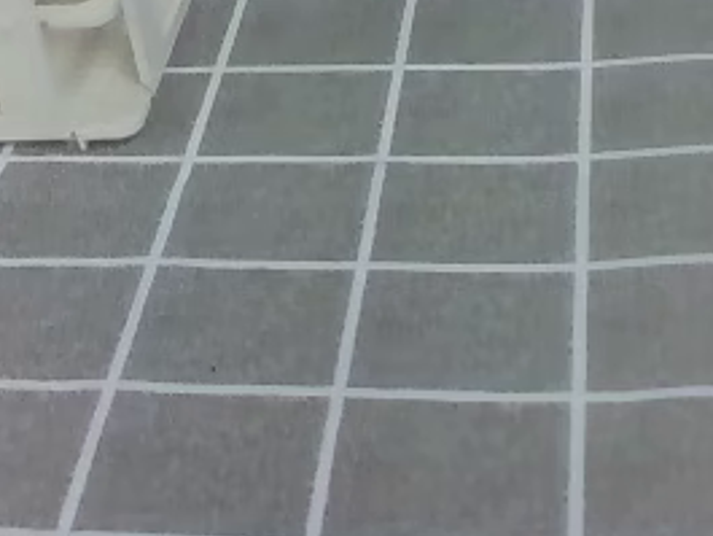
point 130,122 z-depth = 0.407 m.
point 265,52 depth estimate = 0.434 m.
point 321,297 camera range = 0.358 m.
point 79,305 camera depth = 0.364 m.
